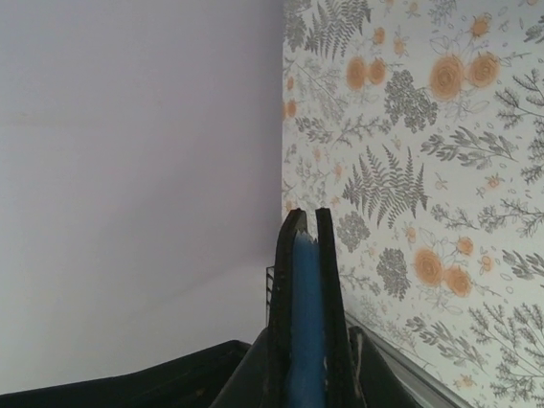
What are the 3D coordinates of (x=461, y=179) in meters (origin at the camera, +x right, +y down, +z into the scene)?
(0.181, -0.023, 0.378)

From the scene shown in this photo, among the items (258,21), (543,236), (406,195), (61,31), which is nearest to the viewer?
(543,236)

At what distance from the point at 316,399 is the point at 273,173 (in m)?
0.691

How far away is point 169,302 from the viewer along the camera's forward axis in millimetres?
739

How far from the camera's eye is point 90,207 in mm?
645

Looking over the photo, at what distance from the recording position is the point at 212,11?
64.5 cm

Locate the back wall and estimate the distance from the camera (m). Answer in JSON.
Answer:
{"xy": [94, 159], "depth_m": 0.631}

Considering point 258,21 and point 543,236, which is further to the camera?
point 258,21

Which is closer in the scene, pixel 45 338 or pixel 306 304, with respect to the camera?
pixel 306 304

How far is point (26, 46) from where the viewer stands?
562 millimetres

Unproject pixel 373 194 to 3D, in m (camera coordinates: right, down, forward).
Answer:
(0.126, -0.011, 0.501)

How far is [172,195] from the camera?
0.693 meters

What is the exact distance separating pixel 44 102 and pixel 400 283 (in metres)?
0.527

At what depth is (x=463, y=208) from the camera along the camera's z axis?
0.378m

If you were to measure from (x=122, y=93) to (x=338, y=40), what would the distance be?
0.324 m

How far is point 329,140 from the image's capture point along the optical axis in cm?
57.5

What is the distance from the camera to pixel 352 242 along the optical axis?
549mm

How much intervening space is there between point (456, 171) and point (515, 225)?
77mm
